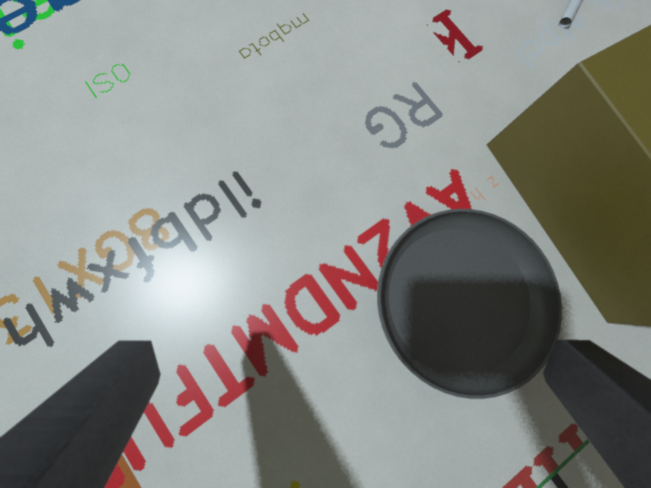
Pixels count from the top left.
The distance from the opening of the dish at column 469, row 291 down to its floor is 1 cm.
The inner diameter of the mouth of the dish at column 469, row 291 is 7 cm.
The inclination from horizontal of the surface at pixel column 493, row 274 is 0 deg.
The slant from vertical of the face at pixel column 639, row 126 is 90 deg.
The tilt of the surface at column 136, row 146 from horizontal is 0 deg.
